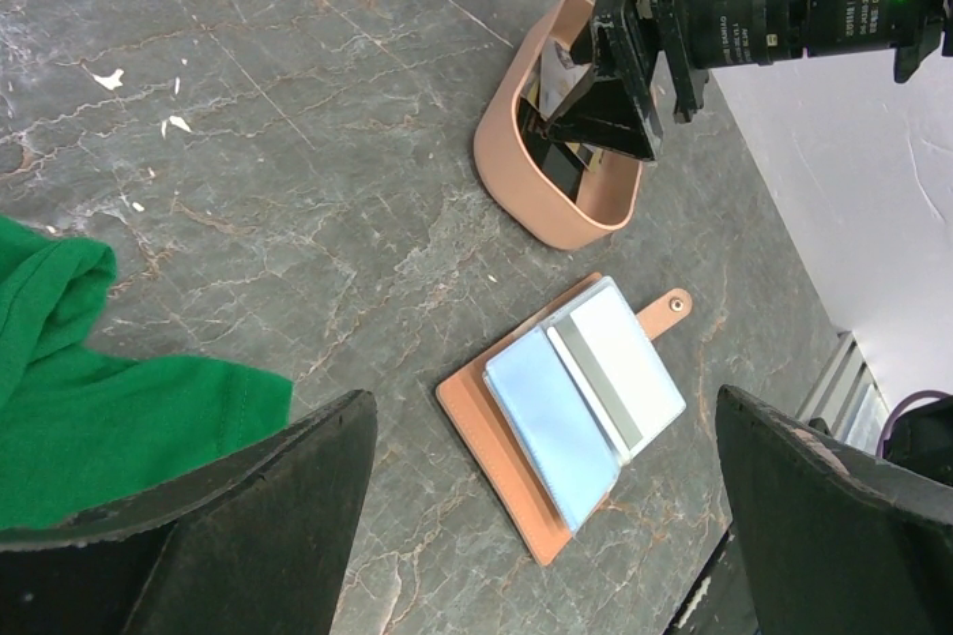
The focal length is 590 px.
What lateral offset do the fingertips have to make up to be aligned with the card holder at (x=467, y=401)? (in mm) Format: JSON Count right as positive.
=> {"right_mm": -37}
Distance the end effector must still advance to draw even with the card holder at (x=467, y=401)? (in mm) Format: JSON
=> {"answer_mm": 71}
